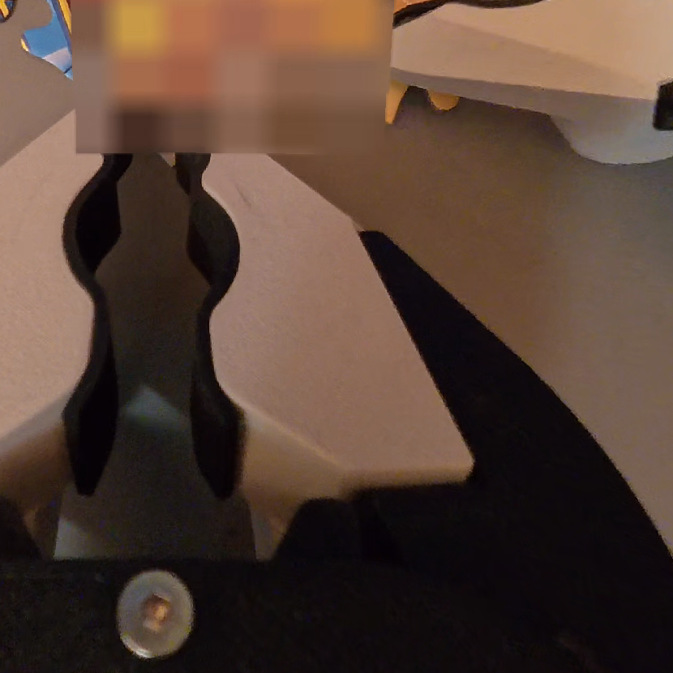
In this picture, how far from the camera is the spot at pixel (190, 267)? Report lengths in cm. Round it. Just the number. 15
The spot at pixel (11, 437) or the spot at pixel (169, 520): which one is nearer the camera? spot at pixel (11, 437)
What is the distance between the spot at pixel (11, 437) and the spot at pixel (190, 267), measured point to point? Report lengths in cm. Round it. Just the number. 9
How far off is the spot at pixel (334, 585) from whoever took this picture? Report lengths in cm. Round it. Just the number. 6
